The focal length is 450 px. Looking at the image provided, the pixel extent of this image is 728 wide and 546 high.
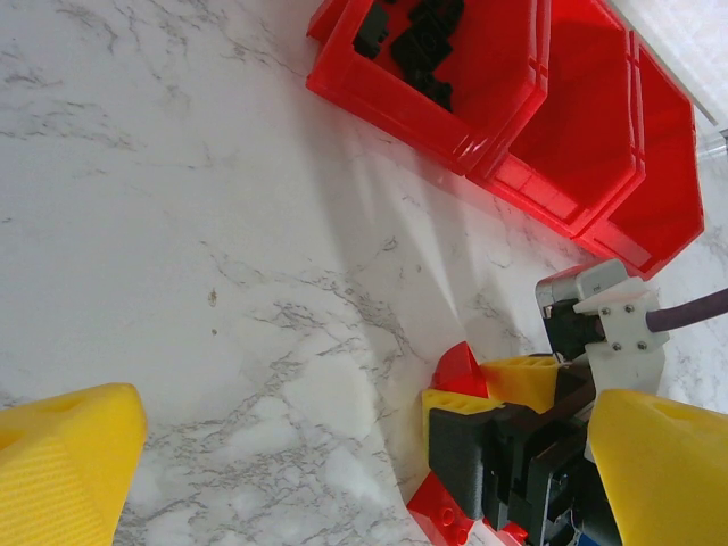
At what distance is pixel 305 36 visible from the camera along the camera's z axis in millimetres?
272

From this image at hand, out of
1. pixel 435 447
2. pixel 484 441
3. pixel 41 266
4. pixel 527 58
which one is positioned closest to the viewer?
pixel 41 266

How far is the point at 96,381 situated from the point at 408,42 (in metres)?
0.26

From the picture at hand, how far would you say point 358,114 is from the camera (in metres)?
0.25

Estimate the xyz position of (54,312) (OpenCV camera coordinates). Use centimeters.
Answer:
(-12.4, 1.6, 17.7)

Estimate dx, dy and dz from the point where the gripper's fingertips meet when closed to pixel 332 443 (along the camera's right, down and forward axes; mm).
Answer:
(-17, 62, 141)

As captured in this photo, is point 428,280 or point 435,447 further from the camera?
point 428,280

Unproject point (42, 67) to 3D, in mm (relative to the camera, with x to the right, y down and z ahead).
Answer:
(-137, -87, 189)

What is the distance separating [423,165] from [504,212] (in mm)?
87

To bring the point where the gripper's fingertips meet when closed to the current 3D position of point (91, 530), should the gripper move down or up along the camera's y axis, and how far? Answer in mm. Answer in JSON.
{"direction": "down", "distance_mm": 17}

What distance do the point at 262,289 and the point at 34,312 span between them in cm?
9.6

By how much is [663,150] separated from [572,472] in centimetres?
37.2

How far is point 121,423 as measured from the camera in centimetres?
8.7

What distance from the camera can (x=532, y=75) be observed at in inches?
10.38

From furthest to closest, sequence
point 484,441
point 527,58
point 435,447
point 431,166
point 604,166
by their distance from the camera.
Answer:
point 604,166
point 431,166
point 527,58
point 435,447
point 484,441

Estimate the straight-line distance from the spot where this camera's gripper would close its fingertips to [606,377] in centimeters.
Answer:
12.2

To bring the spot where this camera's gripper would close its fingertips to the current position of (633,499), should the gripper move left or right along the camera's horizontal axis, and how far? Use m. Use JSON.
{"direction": "right", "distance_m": 0.049}

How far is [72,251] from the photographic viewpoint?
18.4cm

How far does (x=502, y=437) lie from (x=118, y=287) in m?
0.18

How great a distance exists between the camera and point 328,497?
0.23 m

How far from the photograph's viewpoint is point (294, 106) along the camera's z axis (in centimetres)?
25.9

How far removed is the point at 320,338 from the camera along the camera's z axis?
0.796ft

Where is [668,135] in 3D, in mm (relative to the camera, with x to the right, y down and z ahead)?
(296, -131, 427)

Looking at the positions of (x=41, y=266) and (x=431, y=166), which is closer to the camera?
(x=41, y=266)

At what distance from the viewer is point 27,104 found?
184 mm

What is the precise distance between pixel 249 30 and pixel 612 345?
243 millimetres
